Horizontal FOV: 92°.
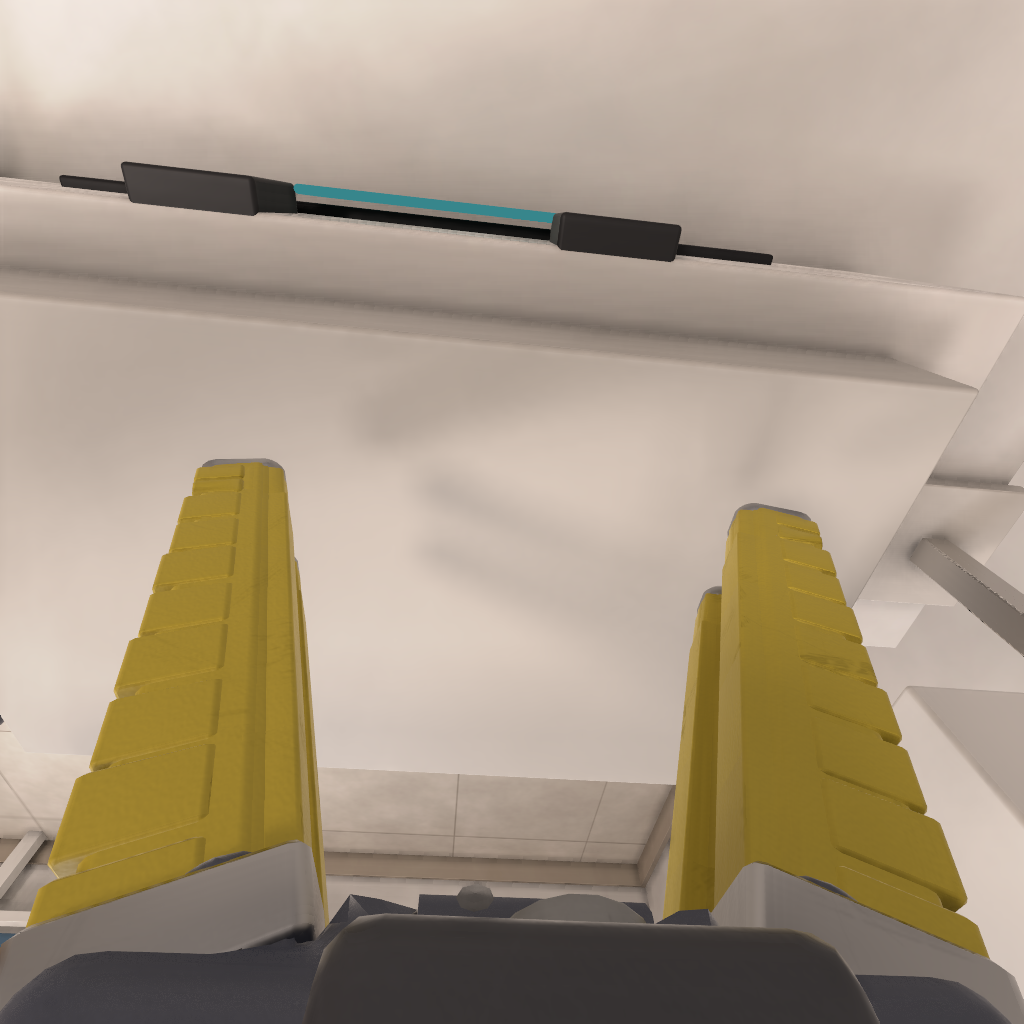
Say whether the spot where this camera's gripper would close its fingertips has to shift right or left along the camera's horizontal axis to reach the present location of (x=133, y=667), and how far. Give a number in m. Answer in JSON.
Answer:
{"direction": "left", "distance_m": 0.053}

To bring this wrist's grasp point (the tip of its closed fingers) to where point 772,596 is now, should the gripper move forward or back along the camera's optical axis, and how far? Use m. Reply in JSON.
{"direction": "back", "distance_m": 0.046}

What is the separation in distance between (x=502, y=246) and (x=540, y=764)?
0.281 meters

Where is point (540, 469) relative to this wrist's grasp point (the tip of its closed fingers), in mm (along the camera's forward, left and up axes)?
(51, -12, 27)

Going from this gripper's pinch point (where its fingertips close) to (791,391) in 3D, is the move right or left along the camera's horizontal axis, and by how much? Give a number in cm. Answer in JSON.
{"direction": "right", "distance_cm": 10.4}

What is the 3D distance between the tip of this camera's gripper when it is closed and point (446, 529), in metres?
0.071

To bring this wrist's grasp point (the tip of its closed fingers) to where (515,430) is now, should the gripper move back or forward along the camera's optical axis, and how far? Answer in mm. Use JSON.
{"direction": "forward", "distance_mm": 43}

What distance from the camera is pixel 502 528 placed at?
21.2 cm

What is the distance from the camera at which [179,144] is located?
288 millimetres

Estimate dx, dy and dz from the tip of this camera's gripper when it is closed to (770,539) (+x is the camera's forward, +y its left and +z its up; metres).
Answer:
(-0.026, -0.064, 0.003)

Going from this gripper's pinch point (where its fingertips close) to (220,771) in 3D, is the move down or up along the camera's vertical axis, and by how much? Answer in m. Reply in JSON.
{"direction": "down", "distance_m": 0.021}

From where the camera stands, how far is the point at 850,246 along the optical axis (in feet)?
1.041

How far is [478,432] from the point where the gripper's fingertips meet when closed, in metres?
0.060

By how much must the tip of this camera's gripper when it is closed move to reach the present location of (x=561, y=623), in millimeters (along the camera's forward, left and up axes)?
(94, -25, -45)

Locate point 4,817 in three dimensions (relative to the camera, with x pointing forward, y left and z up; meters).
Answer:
(2.100, 2.169, -1.306)

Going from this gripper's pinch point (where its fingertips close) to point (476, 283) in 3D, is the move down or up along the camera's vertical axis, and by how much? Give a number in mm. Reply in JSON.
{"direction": "up", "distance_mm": 107}

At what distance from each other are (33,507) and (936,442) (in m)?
0.367

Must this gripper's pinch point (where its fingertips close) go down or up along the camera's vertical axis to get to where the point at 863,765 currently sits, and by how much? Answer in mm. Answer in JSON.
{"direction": "down", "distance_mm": 25}

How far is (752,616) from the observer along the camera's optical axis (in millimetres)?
96
